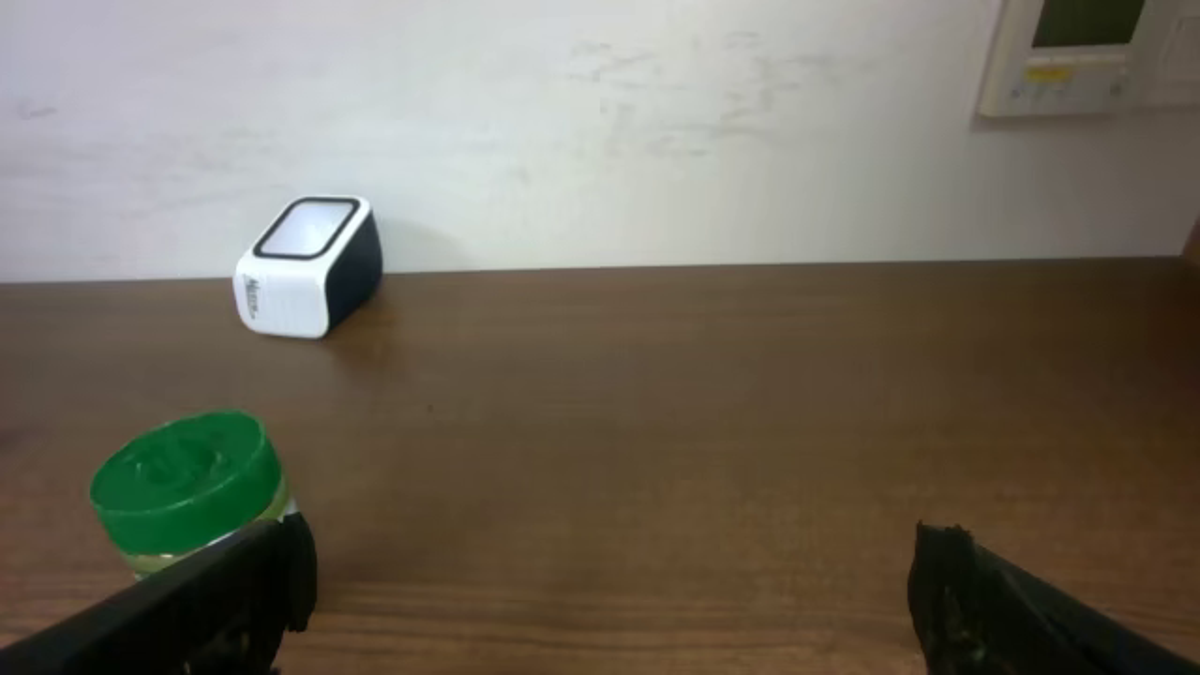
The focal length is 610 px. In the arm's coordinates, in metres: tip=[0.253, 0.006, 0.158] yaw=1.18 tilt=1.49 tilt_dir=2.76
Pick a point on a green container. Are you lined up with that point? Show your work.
Green container: pixel (190, 484)
Spot straight below the gripper: below the picture
Gap right in the picture ≈ -0.169 m
Gap up in the picture ≈ 0.115 m
Picture right, in the arm's axes = (cos(yaw), sin(yaw)) = (cos(1.18), sin(1.18)) = (0.381, 0.925)
Picture up, in the arm's axes = (-sin(yaw), cos(yaw)) = (-0.925, 0.381)
Move = gap right × picture right + gap up × picture up = -0.169 × (0.381, 0.925) + 0.115 × (-0.925, 0.381) = (-0.171, -0.113) m
Target = tip + move = (0.253, 0.006) + (-0.171, -0.113) = (0.082, -0.107) m
Distance to move = √((-0.171)² + (-0.113)²) = 0.205 m
Lined up (within 0.02 m)? 0.205 ≥ 0.02, so no
